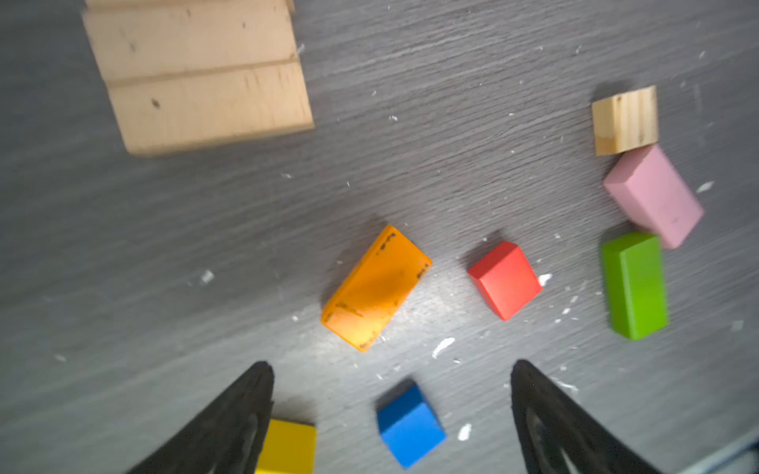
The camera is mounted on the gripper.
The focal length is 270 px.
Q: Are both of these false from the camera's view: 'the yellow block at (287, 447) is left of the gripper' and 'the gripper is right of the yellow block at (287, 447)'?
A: no
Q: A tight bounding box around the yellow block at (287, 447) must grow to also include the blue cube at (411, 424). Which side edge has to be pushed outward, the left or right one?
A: right
